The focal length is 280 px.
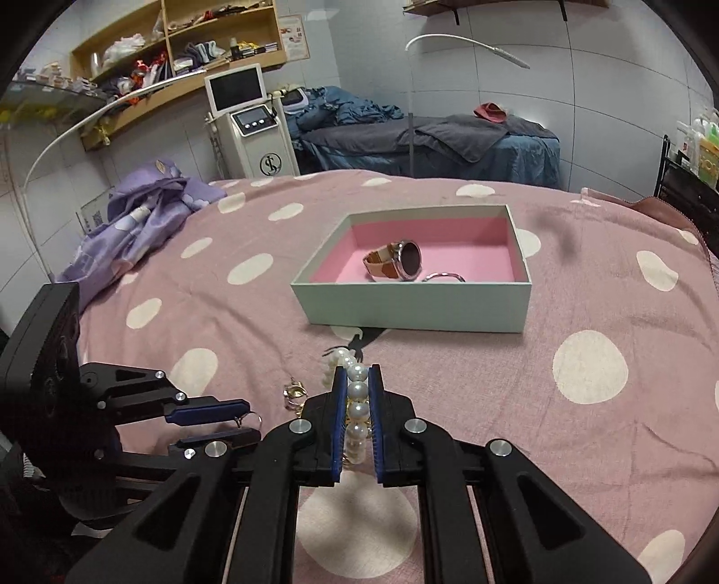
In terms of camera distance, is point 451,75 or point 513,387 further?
point 451,75

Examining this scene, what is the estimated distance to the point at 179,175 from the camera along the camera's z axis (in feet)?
1.864

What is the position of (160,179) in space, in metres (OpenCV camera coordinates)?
(-0.485, -0.301, 0.494)

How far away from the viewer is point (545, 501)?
0.044 meters

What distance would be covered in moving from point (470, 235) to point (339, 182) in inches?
14.50

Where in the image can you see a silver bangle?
(443, 277)

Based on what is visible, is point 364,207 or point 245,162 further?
point 245,162

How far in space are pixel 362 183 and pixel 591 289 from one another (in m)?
0.471

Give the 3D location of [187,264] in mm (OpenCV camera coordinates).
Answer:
(-305, -68, 420)

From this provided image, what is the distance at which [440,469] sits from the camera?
0.060m

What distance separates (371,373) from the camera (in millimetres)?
117

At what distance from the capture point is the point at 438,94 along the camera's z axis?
1.365 m

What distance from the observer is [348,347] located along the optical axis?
0.759 ft

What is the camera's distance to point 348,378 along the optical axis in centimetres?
12.7

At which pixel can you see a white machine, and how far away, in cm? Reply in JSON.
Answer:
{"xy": [252, 130], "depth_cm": 120.1}

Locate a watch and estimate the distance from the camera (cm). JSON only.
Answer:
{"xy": [398, 261], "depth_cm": 26.5}

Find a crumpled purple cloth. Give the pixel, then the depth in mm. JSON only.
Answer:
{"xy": [139, 216], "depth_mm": 454}

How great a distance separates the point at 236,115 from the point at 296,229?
4.331ft

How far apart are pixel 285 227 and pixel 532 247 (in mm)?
376

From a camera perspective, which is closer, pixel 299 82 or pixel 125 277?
pixel 125 277

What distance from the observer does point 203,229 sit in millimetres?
534
